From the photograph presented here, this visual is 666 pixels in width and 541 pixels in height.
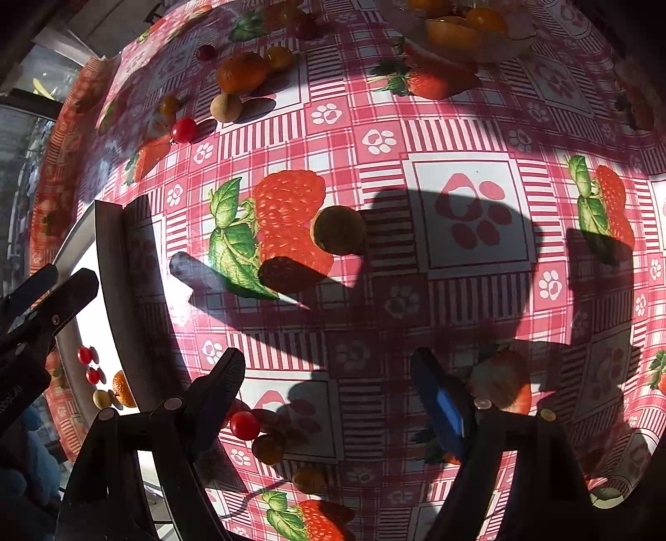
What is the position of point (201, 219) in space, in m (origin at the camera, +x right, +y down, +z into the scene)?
(-0.088, -0.045, 0.162)

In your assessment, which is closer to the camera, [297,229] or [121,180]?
[297,229]

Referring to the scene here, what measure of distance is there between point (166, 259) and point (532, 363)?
26.6 cm

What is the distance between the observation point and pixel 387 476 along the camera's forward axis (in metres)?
0.14

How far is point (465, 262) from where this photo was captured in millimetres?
124

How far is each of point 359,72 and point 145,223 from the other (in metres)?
0.21

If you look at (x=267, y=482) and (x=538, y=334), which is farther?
(x=267, y=482)

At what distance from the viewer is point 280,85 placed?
146mm

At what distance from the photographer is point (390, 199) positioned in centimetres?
13.2

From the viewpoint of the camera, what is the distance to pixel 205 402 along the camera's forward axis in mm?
71

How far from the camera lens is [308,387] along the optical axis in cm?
14.8

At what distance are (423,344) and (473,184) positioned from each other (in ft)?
0.31

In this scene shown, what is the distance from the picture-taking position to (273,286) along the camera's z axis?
0.493ft

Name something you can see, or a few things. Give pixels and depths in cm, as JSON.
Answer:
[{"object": "brown longan", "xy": [339, 230], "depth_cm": 11.7}, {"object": "cherry tomato", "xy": [244, 425], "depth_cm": 14.3}]

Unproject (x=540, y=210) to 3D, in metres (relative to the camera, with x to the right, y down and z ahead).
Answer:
(0.129, -0.045, 0.110)

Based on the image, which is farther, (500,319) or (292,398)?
(292,398)

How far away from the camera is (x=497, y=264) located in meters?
0.12

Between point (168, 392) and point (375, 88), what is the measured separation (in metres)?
0.28
